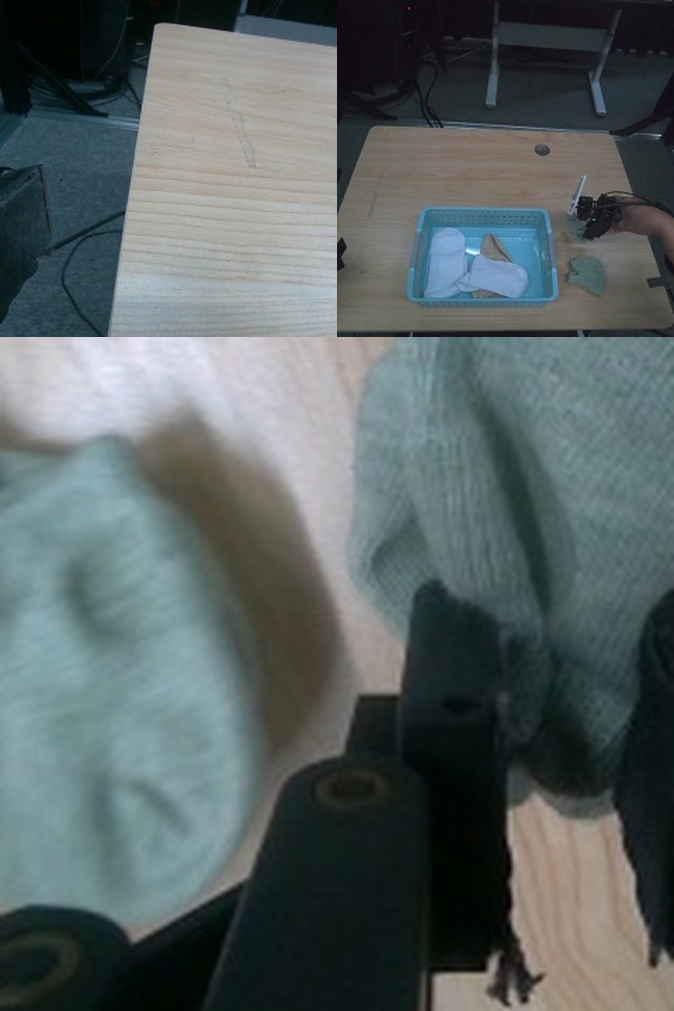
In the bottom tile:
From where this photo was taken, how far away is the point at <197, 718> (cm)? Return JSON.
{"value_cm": 15.3}

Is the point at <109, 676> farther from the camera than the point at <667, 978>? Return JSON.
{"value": false}

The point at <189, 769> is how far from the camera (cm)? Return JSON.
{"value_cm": 15.6}

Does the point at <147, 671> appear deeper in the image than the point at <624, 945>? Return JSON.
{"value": false}

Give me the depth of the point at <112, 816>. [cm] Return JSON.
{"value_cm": 16.2}

